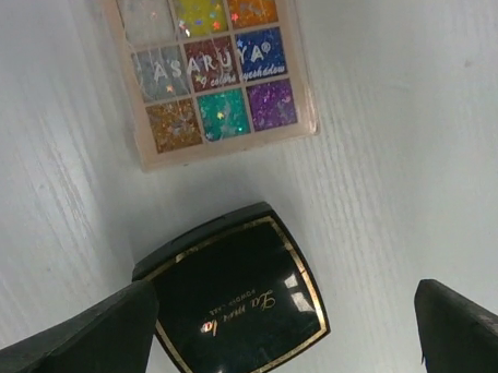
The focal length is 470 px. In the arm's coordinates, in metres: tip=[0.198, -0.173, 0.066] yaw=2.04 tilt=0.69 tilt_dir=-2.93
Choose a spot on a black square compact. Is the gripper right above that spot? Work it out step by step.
Black square compact: pixel (240, 301)
Where the gripper would land: (264, 257)
Error right in the image ~ -0.010 m
Error up in the image ~ -0.017 m
Image right, in the arm's axes = (cos(yaw), sin(yaw)) = (cos(2.04), sin(2.04)) = (-0.452, 0.892)
Image up, in the arm's axes = (-sin(yaw), cos(yaw)) = (-0.892, -0.452)
Move = error right * image right + error up * image up = -0.010 * (-0.452, 0.892) + (-0.017) * (-0.892, -0.452) = (0.020, -0.001) m
Goal = tip + move = (0.198, -0.173) + (0.020, -0.001) = (0.218, -0.174) m
Distance to move = sqrt(0.020**2 + (-0.001)**2) = 0.02002 m
Lined up (within 0.02 m)? 0.02002 >= 0.02, so no
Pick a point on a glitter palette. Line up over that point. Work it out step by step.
Glitter palette: pixel (201, 22)
Where the gripper would land: (264, 257)
Error right in the image ~ -0.021 m
Error up in the image ~ 0.089 m
Image right, in the arm's axes = (cos(yaw), sin(yaw)) = (cos(2.04), sin(2.04)) = (-0.452, 0.892)
Image up, in the arm's axes = (-sin(yaw), cos(yaw)) = (-0.892, -0.452)
Move = error right * image right + error up * image up = -0.021 * (-0.452, 0.892) + 0.089 * (-0.892, -0.452) = (-0.070, -0.059) m
Goal = tip + move = (0.198, -0.173) + (-0.070, -0.059) = (0.128, -0.232) m
Distance to move = sqrt((-0.070)**2 + (-0.059)**2) = 0.092 m
Lined up before moving (within 0.02 m)? 0.092 >= 0.02, so no
